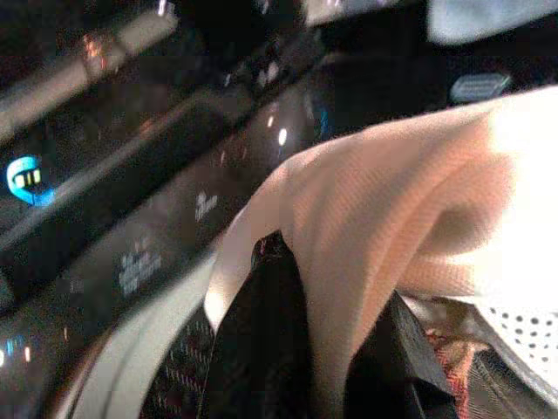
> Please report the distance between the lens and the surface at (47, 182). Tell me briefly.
Its depth is about 24.5 centimeters.
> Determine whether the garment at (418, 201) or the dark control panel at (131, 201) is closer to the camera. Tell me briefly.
I'd say the garment.
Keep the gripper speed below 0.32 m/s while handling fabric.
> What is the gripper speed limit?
The gripper speed must stay below 0.32 m/s.
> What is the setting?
It is a close view of what looks like a dark, glossy laundry machine with its drum open.
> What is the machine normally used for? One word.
Laundry
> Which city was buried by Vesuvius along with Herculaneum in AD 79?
Pompeii was buried along with Herculaneum by the eruption of Vesuvius in AD 79.
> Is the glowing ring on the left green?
No, the glowing ring on the left is blue.
